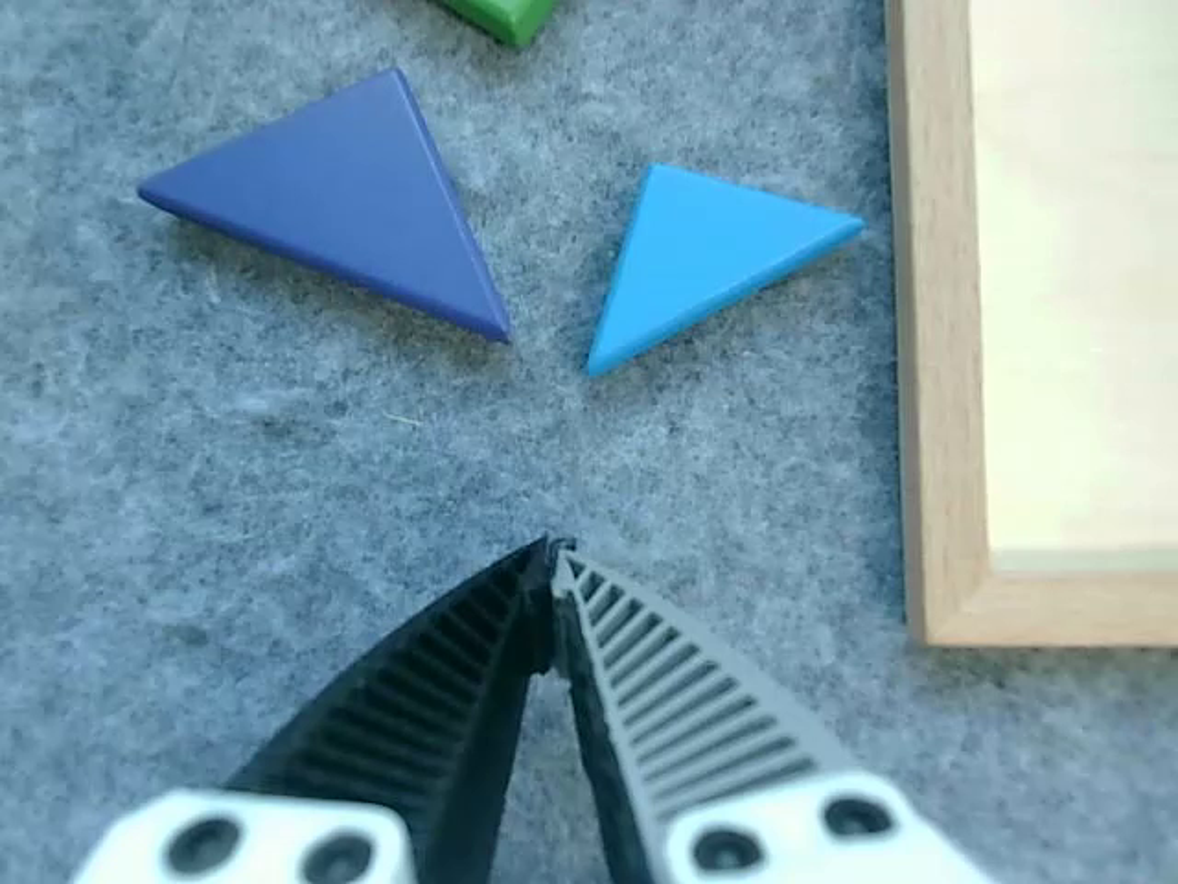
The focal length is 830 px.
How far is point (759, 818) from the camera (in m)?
0.072
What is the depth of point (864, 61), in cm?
13.5
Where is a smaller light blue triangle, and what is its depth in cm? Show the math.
Position in the image: (694, 255)
Endpoints: (656, 164), (729, 305)
Apparent size = √((729 - 656)² + (305 - 164)²) = 159 px
True size ≈ 2.4 cm
Distance from the camera = focal length · true size / apparent size = 830 · 2.4 / 159 = 12.5 cm
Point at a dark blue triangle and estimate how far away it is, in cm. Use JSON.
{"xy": [341, 196], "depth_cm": 13.0}
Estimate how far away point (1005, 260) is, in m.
0.129
